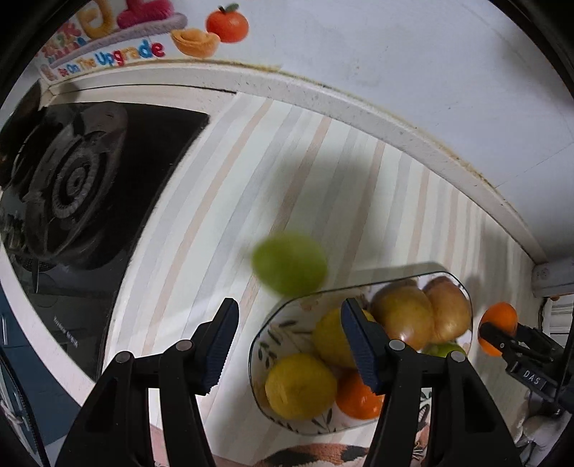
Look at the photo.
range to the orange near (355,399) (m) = 0.154
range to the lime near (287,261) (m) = 0.225
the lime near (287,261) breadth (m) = 0.076
